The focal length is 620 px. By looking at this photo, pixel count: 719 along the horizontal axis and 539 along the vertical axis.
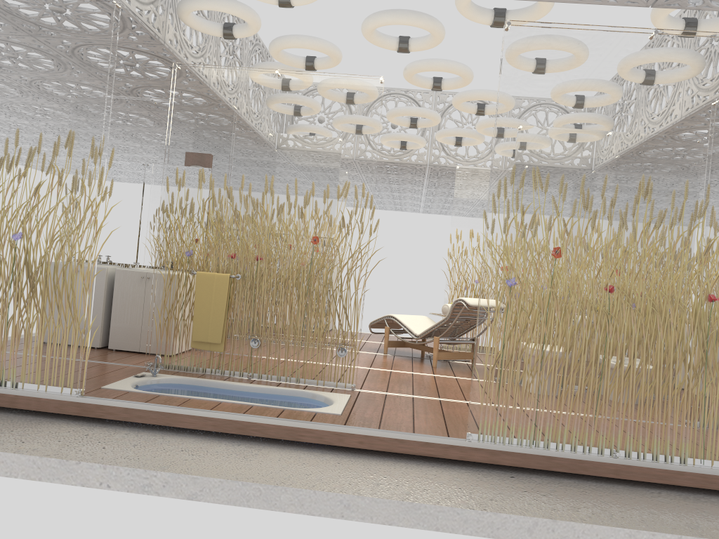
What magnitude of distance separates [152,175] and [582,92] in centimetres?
450

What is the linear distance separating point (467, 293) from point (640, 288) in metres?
5.04

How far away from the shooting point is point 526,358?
12.5ft

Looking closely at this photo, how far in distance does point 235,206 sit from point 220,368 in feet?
4.49

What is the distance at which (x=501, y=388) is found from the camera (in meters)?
3.81

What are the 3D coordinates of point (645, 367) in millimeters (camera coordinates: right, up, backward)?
(1718, -588, -3738)

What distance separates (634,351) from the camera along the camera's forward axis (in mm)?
3743

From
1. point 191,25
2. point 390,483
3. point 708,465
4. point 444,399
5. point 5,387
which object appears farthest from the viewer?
point 191,25

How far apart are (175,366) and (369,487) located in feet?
8.30

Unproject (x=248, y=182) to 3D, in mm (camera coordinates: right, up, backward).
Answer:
(-928, 734, -5227)

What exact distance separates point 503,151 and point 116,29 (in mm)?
2645

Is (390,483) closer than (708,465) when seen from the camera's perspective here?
Yes

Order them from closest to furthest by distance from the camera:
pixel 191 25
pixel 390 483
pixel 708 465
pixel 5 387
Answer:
pixel 390 483, pixel 708 465, pixel 5 387, pixel 191 25

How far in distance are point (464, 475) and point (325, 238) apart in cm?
227

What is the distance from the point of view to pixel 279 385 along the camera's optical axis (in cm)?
506

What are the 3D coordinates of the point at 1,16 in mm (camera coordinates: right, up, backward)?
(-2360, 1667, -4100)

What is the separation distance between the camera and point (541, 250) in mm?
3796

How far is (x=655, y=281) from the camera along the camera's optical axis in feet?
12.3

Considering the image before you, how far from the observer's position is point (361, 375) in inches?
234

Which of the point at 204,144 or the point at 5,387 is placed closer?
the point at 5,387

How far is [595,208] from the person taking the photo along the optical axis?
3.77m

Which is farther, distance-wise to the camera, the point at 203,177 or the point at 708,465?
the point at 203,177

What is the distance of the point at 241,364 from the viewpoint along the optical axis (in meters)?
5.21
